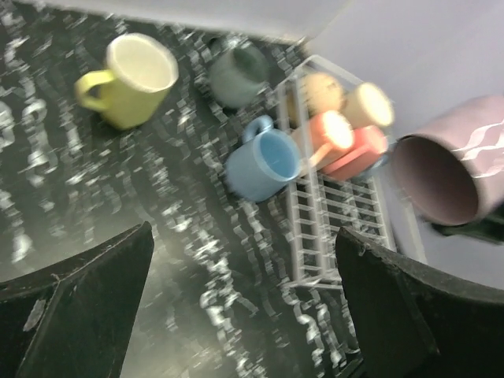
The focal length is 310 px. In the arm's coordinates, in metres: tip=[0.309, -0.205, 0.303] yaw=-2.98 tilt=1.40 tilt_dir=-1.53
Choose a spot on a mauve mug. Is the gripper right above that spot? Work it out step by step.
Mauve mug: pixel (446, 164)
Going straight down, the gripper lands at: (105, 302)
Offset right in the image ≈ 0.217 m
Offset up in the image ≈ 0.105 m
Image right, in the arm's axes = (cos(yaw), sin(yaw)) = (cos(-2.98), sin(-2.98)) = (-0.987, -0.161)
Image up, in the arm's axes = (-sin(yaw), cos(yaw)) = (0.161, -0.987)
Move = offset right × image right + offset up × image up = 0.217 × (-0.987, -0.161) + 0.105 × (0.161, -0.987) = (-0.197, -0.139) m
New position = tip + move = (0.309, -0.205) + (-0.197, -0.139) = (0.112, -0.344) m
Distance to move = √((-0.197)² + (-0.139)²) = 0.241 m
Lined up (within 0.02 m)? 0.241 ≥ 0.02, so no
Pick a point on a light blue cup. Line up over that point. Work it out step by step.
Light blue cup: pixel (263, 165)
Going straight down, the gripper lands at: (105, 302)
Offset right in the image ≈ 0.166 m
Offset up in the image ≈ 0.201 m
Image right, in the arm's axes = (cos(yaw), sin(yaw)) = (cos(-2.98), sin(-2.98)) = (-0.987, -0.161)
Image up, in the arm's axes = (-sin(yaw), cos(yaw)) = (0.161, -0.987)
Move = offset right × image right + offset up × image up = 0.166 × (-0.987, -0.161) + 0.201 × (0.161, -0.987) = (-0.131, -0.225) m
New position = tip + move = (0.309, -0.205) + (-0.131, -0.225) = (0.178, -0.430) m
Distance to move = √((-0.131)² + (-0.225)²) = 0.260 m
Already lined up (within 0.02 m)? 0.260 ≥ 0.02, so no
